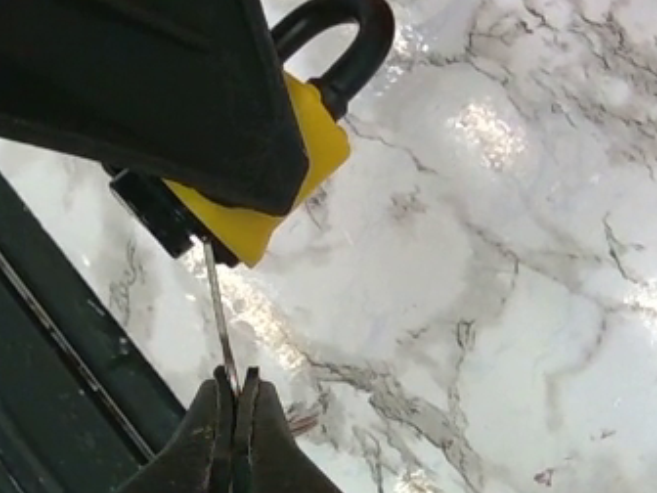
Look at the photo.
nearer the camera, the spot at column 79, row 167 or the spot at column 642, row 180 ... The spot at column 642, row 180.
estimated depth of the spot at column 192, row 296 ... 36 centimetres.
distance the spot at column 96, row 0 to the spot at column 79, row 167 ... 28 centimetres.
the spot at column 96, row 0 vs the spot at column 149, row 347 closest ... The spot at column 96, row 0.
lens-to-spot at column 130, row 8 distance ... 12 centimetres.
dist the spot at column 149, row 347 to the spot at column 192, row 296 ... 3 centimetres.
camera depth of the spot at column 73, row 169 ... 38 centimetres.
